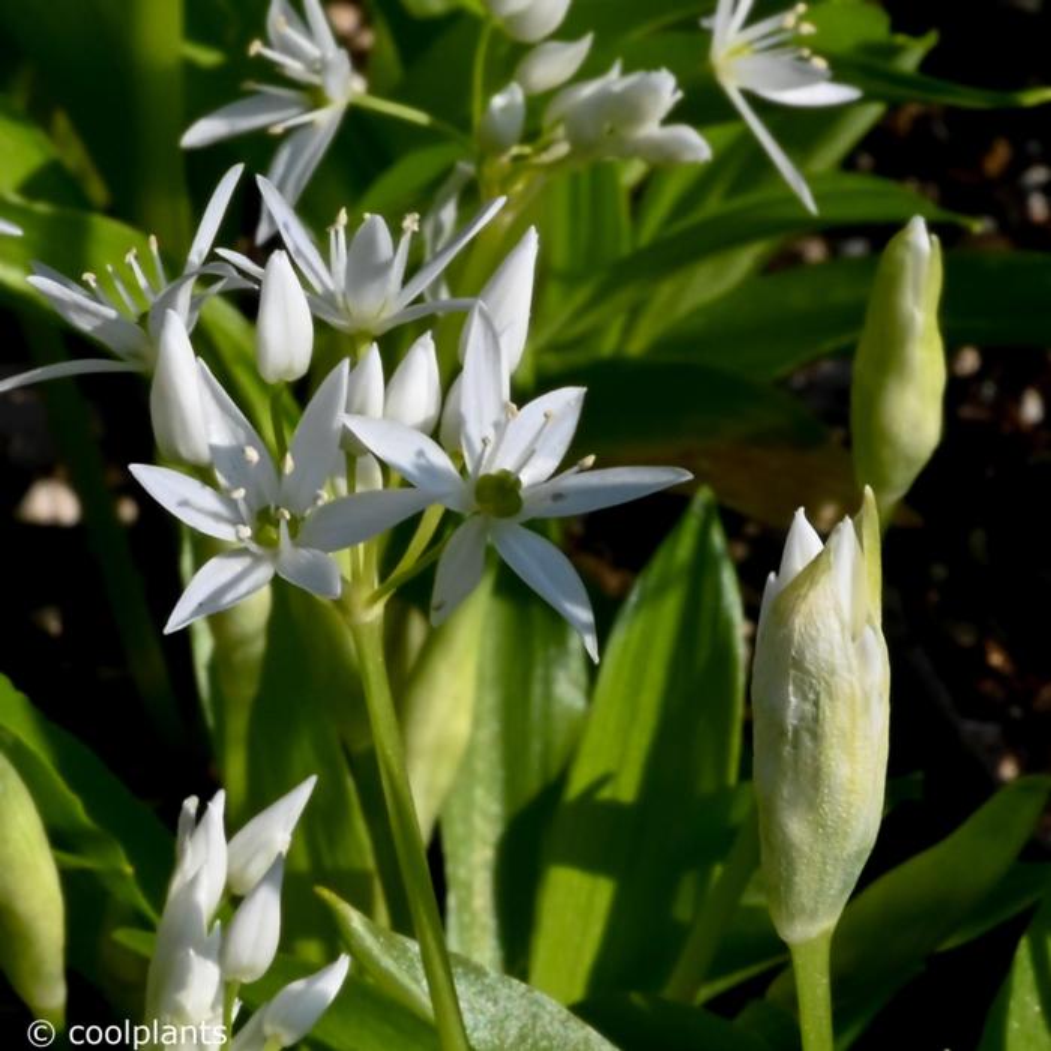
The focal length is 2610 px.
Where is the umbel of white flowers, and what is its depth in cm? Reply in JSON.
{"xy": [248, 937], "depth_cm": 14.5}
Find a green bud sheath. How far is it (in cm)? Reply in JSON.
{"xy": [820, 721], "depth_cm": 14.5}
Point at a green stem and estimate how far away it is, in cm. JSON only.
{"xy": [407, 829], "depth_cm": 15.2}
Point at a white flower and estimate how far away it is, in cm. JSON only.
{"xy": [509, 482], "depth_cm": 15.7}
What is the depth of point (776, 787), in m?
0.149
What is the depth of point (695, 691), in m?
0.208
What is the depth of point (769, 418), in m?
0.228
